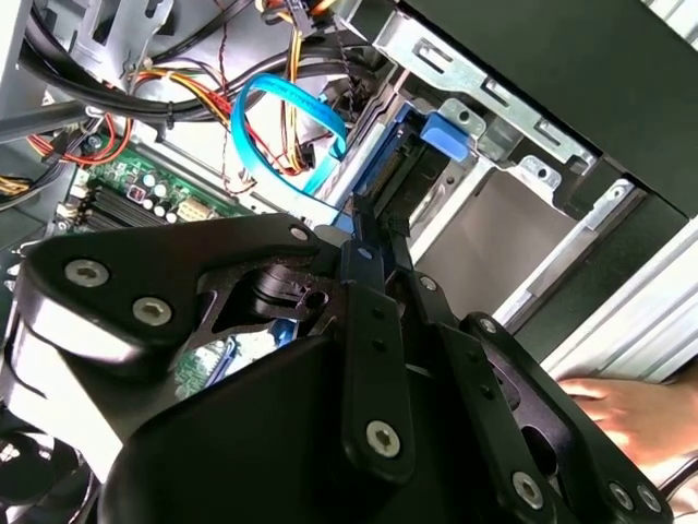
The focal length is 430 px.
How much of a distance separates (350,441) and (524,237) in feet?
0.579

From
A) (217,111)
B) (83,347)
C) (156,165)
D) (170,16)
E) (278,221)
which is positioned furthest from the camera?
(156,165)

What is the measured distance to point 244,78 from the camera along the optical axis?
0.234 m

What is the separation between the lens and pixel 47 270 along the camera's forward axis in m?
0.067

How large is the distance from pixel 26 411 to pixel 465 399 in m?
0.080

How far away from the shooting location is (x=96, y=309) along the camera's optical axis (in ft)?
0.214

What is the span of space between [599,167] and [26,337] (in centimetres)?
16.1

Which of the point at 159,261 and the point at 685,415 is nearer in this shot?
the point at 159,261

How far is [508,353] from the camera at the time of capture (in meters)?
0.111

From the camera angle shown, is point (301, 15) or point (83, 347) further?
point (301, 15)

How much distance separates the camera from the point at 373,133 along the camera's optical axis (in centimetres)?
16.2

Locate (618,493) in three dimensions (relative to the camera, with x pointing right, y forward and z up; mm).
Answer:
(50, 78, -43)

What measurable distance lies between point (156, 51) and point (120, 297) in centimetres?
26.9

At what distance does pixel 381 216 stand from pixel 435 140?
0.105 ft

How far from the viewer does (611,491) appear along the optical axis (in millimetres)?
78

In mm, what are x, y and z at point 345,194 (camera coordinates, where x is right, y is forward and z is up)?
(-1, 170, 25)

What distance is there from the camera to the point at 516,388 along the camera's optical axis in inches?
4.11

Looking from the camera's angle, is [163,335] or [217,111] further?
[217,111]

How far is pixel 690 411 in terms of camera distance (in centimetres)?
38.1

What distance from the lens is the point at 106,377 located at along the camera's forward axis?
68mm

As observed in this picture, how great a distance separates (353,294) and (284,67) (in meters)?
0.170

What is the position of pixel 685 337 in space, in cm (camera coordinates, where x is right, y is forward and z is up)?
(29.7, 37.6, -6.9)

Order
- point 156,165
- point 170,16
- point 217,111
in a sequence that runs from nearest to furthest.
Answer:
point 217,111 < point 170,16 < point 156,165
